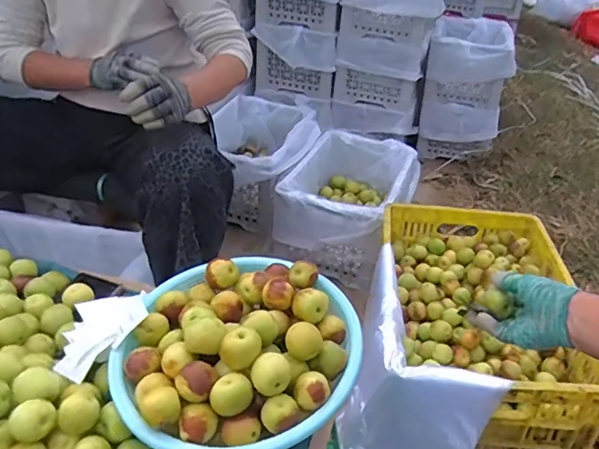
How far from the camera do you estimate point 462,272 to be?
1.045 meters

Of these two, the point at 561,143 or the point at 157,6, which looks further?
the point at 561,143

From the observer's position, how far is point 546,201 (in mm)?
1622

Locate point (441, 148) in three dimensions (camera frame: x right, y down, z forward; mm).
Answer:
(547, -293, 1911)

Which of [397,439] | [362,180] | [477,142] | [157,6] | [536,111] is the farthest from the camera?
[536,111]

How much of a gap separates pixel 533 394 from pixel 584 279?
73.6cm

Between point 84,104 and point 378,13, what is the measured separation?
37.23 inches

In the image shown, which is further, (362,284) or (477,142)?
(477,142)

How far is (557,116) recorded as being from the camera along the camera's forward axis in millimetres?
2180

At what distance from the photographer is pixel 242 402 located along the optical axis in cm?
50.6

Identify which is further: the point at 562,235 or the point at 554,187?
the point at 554,187

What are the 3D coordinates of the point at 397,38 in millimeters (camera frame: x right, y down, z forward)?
(316, -593, 1592)

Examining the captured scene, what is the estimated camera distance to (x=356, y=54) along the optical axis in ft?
5.430

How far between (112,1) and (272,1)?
0.756 m

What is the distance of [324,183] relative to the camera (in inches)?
60.83

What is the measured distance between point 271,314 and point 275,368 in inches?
2.86

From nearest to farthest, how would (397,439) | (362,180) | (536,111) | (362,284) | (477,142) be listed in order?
(397,439)
(362,284)
(362,180)
(477,142)
(536,111)

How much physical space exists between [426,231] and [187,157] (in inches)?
23.13

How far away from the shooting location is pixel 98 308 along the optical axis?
25.39 inches

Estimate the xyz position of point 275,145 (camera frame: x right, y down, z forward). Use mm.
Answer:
(-76, -262, 1706)

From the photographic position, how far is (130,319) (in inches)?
23.18

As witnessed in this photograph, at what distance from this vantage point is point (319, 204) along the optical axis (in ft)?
3.963

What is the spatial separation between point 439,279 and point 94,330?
68.2 cm
